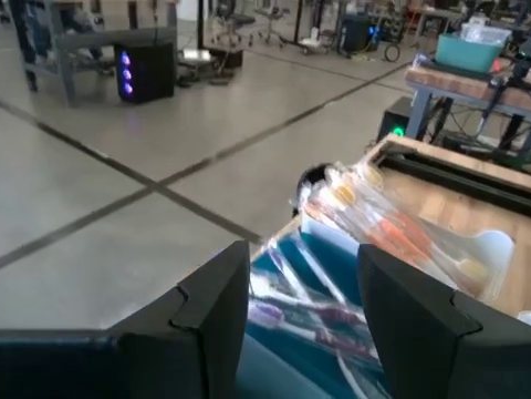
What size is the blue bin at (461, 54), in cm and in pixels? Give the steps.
Real size ≈ 23.6 cm
Opposite edges: (438, 47), (494, 60)
Size in the image = sqrt((494 - 438)^2 + (60 - 47)^2) = 57 px
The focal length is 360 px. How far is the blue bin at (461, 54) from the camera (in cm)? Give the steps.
Distance = focal length * real size / size in the image = 360 * 23.6 / 57 = 149.1 cm
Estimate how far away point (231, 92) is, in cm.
376.0
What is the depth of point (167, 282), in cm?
151.4
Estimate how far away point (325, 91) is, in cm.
408.5
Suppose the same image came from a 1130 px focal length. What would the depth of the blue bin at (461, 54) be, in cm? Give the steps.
Distance = focal length * real size / size in the image = 1130 * 23.6 / 57 = 467.9 cm
